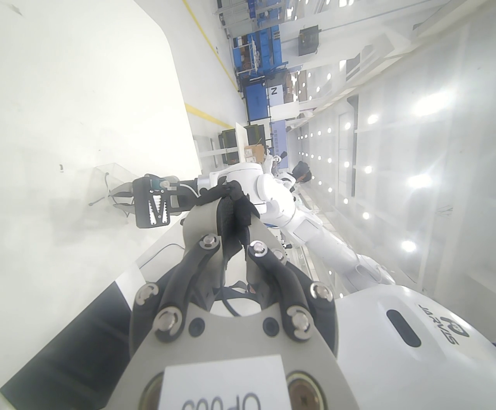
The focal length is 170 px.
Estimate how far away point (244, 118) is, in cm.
578.7
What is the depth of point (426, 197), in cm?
376.0
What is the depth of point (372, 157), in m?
4.837
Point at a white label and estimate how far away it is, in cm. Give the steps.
Pixel: (220, 388)
Edges: (161, 382), (286, 382)
Apparent span = 286 - 161 = 125 px
True span ≈ 3.4 cm
Distance from the camera = focal length × true span / apparent span = 170 × 3.4 / 125 = 4.6 cm
